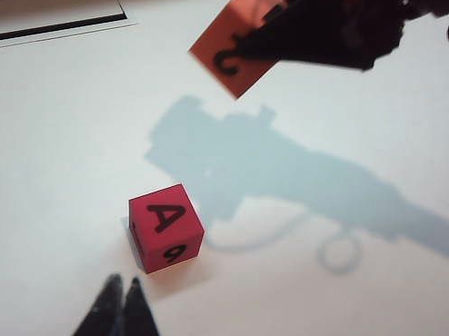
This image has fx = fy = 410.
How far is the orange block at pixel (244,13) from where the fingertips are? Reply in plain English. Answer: 206 mm in a straight line.
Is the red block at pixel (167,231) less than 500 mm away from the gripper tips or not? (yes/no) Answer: yes
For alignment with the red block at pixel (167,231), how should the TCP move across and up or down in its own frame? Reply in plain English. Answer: Move 9 mm to the right and 163 mm down.
